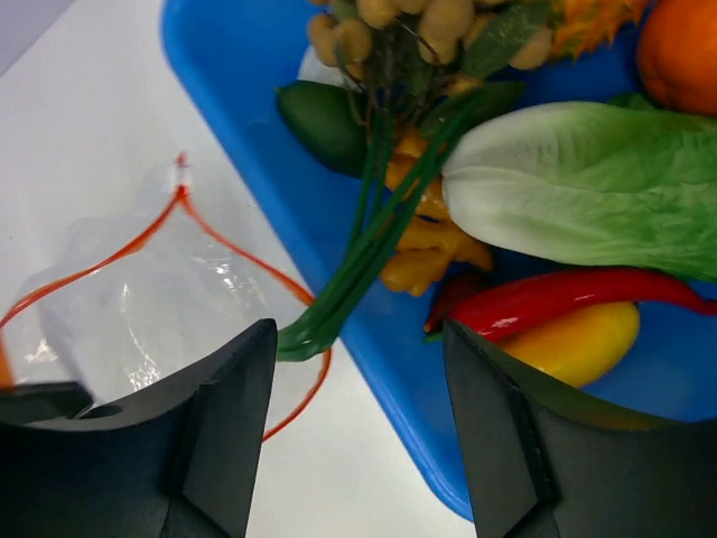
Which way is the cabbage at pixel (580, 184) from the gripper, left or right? Right.
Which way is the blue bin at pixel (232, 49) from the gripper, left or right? Left.
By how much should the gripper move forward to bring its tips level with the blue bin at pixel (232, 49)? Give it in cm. 24.5 cm.
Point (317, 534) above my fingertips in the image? No.
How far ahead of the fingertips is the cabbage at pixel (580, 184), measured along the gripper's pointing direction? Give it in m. 0.103 m.
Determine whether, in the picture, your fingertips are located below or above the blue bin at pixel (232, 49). Below.
